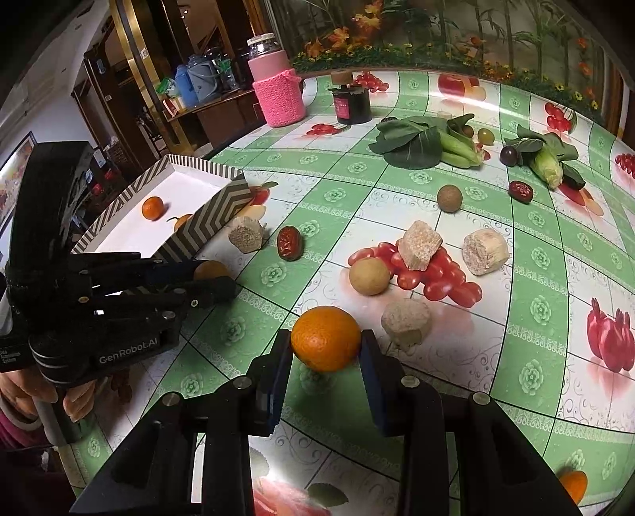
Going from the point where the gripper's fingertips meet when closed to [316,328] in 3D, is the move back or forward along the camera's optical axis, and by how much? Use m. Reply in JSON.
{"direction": "back", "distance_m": 0.019}

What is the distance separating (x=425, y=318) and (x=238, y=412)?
0.098m

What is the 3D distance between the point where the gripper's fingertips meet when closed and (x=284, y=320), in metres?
0.039

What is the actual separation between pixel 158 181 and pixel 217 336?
0.323 meters

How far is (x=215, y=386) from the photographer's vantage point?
135mm

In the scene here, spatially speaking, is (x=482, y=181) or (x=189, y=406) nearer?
(x=189, y=406)

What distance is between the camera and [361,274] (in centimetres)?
14.4

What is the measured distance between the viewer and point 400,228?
183 mm

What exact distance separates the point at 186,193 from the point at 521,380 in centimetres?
39.7

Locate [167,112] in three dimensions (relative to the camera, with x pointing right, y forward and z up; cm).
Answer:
(-123.1, 130.6, 126.7)

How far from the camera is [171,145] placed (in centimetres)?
173.6

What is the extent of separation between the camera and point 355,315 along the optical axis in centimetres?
14.9

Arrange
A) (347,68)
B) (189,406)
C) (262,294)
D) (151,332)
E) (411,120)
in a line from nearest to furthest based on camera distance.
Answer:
1. (189,406)
2. (151,332)
3. (262,294)
4. (411,120)
5. (347,68)

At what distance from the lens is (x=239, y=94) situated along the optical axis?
41.46 inches

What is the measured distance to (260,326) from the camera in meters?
0.157

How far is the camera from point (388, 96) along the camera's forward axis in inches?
14.61

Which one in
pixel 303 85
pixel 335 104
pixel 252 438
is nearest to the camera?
pixel 252 438

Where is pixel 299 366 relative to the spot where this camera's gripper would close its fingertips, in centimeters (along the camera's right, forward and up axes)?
(-1.5, 0.7, -1.8)

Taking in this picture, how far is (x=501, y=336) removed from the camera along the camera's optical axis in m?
0.118

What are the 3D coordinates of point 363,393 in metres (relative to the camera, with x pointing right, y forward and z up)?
(0.022, 0.120, -0.065)

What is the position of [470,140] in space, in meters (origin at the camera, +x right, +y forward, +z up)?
(0.160, 0.203, 0.146)

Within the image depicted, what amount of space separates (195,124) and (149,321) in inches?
85.50

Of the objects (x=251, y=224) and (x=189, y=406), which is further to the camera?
(x=251, y=224)

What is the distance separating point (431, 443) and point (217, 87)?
5.601 ft

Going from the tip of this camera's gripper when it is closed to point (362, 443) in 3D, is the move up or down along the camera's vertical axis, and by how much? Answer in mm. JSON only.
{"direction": "down", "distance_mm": 52}

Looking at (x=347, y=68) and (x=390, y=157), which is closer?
(x=390, y=157)

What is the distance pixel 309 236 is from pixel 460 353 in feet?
0.463
